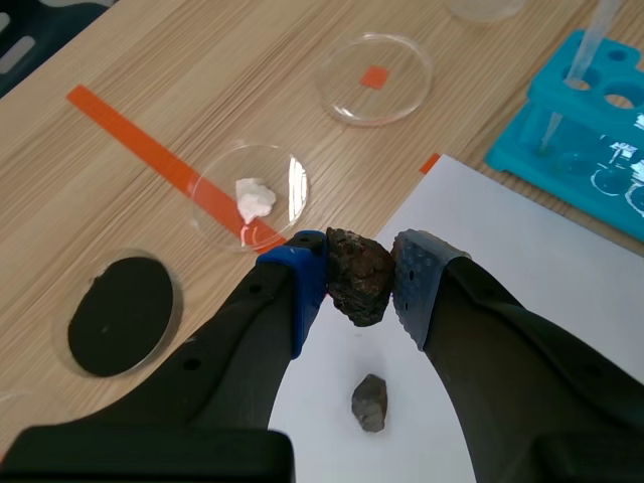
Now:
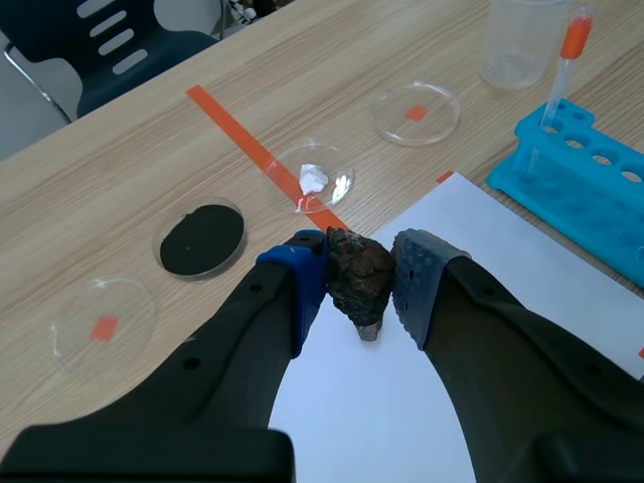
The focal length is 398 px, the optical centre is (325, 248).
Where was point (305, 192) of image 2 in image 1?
[248, 220]
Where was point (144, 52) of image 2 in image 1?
[30, 40]
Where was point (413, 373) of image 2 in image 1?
[442, 465]
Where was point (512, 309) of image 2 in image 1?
on the gripper
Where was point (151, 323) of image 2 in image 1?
hidden
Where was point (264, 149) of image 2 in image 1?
[182, 163]
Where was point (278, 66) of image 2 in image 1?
[181, 41]
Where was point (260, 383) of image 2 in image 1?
on the gripper
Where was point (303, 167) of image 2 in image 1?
[238, 184]
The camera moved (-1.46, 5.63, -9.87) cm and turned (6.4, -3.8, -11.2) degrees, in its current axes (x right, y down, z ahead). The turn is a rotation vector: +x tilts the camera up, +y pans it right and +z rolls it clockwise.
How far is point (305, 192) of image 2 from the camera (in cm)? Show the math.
In image 1: (248, 220)
Lens distortion: small
Corrected for the turn = (248, 220) rotated by (-6.4, 3.8, 11.2) degrees = (278, 253)
Parallax in y = 253 - 192 = 61 px
Pixels from centre = 253 - 248 = 5 px
Depth = (focal length * move down - pixels from centre * move ahead) / parallax = (398 * 5.63 - 5 * (-9.87)) / 61 = (2240.74 - (-49.35)) / 61 = 2290.09 / 61 = 37.5 cm
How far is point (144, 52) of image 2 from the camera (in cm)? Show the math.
In image 1: (30, 40)
Lens distortion: small
Corrected for the turn = (30, 40) rotated by (-6.4, 3.8, 11.2) degrees = (120, 56)
Parallax in x = 120 - 144 = -24 px
Pixels from centre = 120 - 325 = -205 px
Depth = (focal length * move right - pixels from centre * move ahead) / parallax = (398 * (-1.46) - (-205) * (-9.87)) / (-24) = (-581.08 - 2023.35) / (-24) = -2604.43 / (-24) = 108.5 cm
